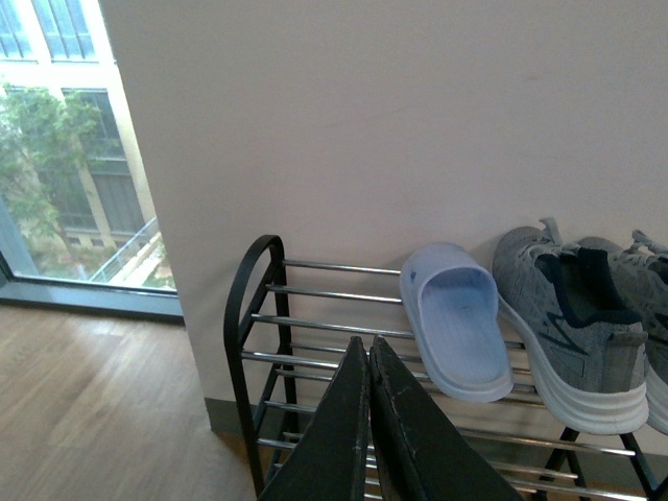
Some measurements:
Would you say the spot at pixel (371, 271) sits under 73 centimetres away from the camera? Yes
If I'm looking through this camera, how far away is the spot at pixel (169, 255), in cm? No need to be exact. 65
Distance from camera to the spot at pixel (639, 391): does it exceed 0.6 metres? No
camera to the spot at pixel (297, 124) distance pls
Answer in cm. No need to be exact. 52
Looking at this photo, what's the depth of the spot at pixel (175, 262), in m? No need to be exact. 0.65
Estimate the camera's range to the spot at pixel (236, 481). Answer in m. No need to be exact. 0.82
